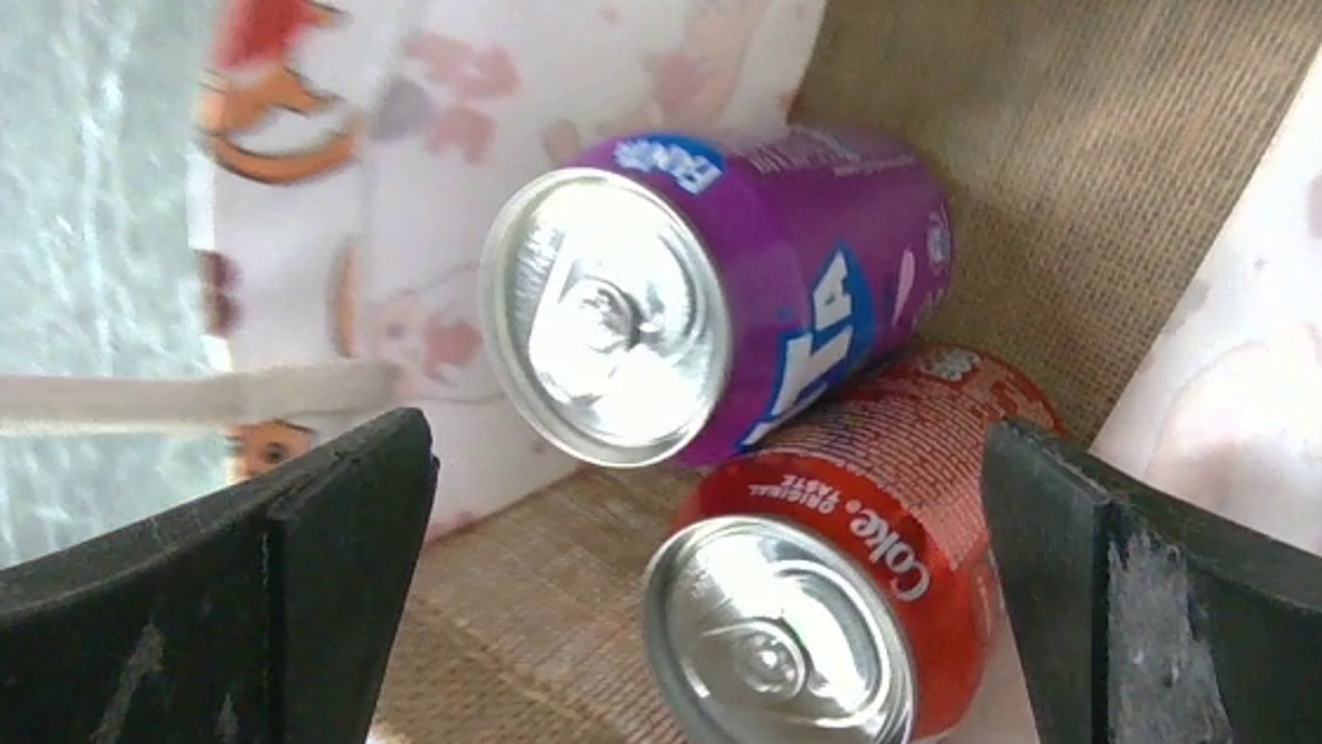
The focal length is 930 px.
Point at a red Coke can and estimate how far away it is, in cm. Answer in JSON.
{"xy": [831, 585], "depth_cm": 15.3}
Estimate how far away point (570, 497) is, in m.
0.234
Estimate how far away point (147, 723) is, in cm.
7.6
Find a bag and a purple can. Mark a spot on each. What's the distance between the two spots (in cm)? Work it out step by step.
Bag: pixel (1078, 22), depth ≈ 21.9 cm
Purple can: pixel (749, 290), depth ≈ 15.8 cm
Difference in the image plane ≈ 10.2 cm
Depth difference = 21.9 − 15.8 = 6.1 cm
Straight-line distance = √(difference in the image plane² + depth difference²) = √(10.2² + 6.1²) = 11.9 cm
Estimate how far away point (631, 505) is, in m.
0.239
